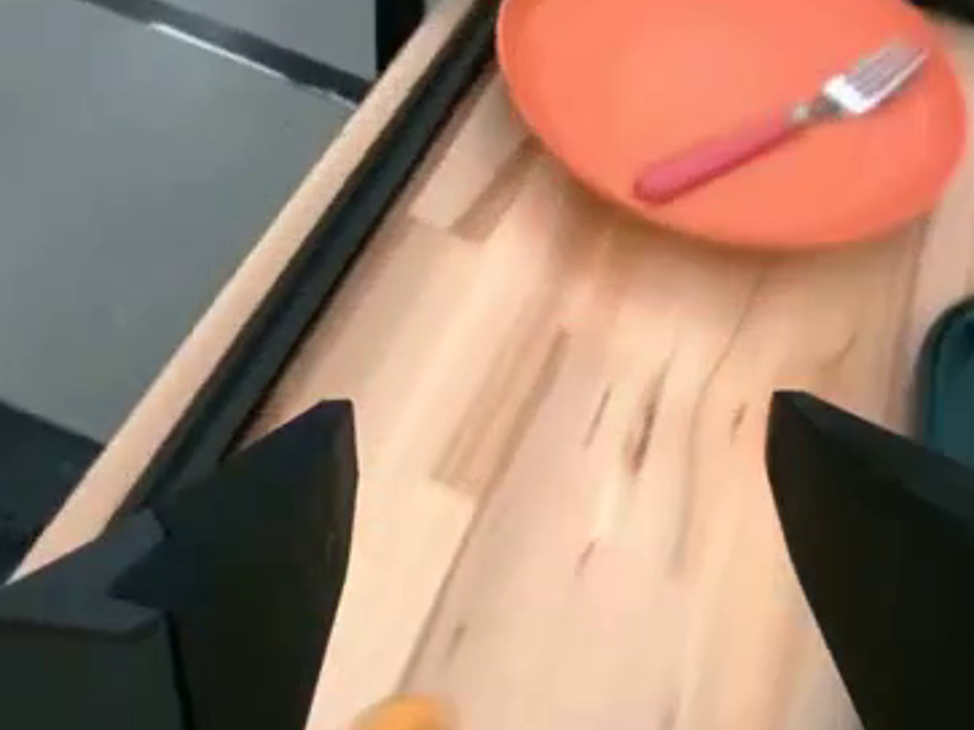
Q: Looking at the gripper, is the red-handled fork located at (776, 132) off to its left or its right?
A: Right, no doubt.
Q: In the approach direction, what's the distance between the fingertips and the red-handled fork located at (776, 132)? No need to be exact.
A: Around 374mm to go.
